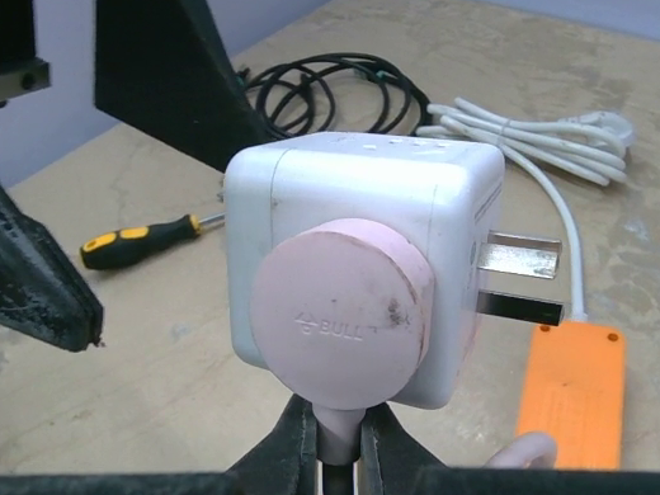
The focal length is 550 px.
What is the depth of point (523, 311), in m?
0.13
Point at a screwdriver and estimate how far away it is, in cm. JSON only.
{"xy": [142, 244], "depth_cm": 45.9}
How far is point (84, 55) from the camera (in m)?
0.60
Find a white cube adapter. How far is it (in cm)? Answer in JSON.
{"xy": [345, 191], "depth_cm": 10.8}
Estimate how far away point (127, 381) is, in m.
0.39
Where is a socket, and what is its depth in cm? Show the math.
Location: (570, 394)
Edges: (522, 391), (623, 398)
Span in the image = √((623 - 522)² + (398 - 391)²) = 101 px
Real span ≈ 5.0 cm
Distance from the camera = focal length · real span / span in the image = 550 · 5.0 / 101 = 27.2 cm
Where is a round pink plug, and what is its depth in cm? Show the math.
Location: (343, 314)
Edges: (287, 384), (400, 235)
Span in the image = √((400 - 287)² + (384 - 235)²) = 187 px
Real span ≈ 3.7 cm
Distance from the camera = focal length · real span / span in the image = 550 · 3.7 / 187 = 10.9 cm
